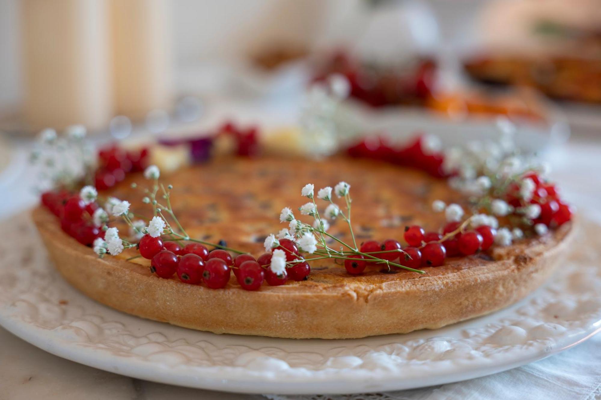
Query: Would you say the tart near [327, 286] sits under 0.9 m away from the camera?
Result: Yep.
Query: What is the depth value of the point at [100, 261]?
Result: The point at [100, 261] sits about 0.397 m away.
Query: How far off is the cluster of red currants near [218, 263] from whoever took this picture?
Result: 0.373 m from the camera.
